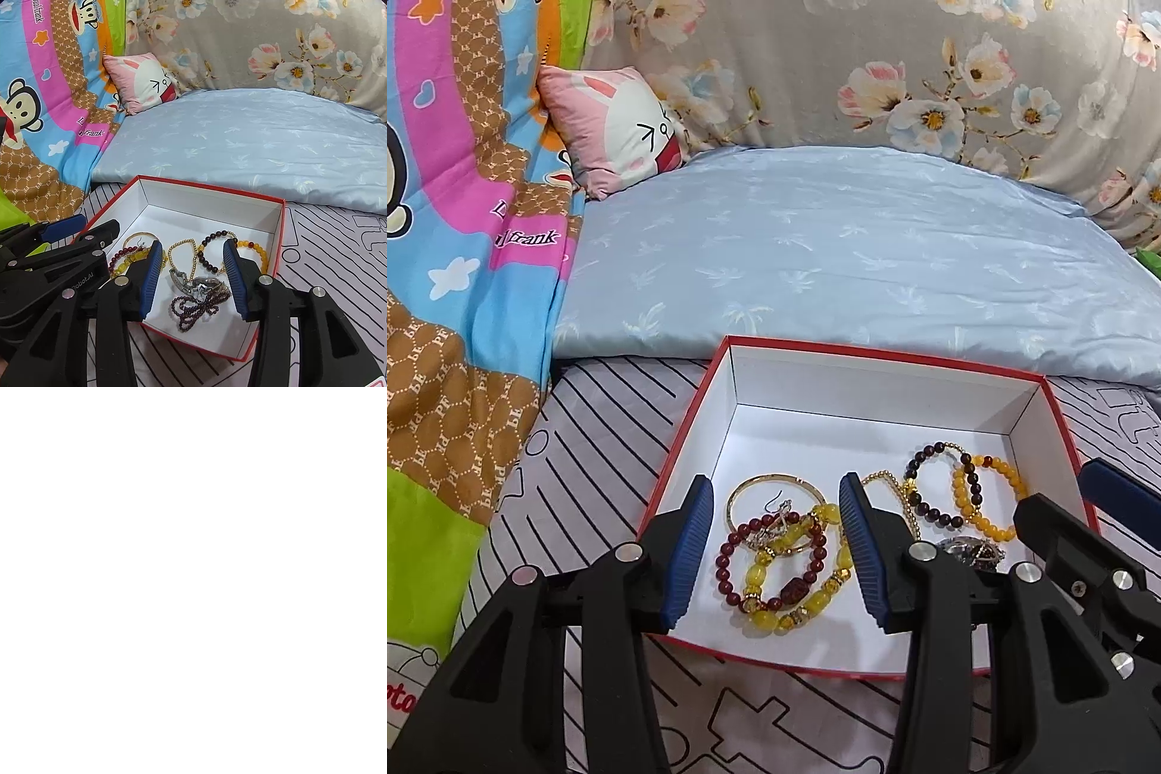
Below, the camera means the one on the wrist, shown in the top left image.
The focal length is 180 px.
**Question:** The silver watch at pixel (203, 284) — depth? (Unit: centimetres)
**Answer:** Around 19.3 centimeters.

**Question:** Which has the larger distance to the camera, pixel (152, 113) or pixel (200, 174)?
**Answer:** Probably pixel (152, 113).

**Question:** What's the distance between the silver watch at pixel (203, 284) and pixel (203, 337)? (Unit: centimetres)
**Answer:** The distance is about 6.3 centimeters.

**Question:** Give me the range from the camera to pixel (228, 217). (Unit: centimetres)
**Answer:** Roughly 26.3 centimeters from the viewpoint.

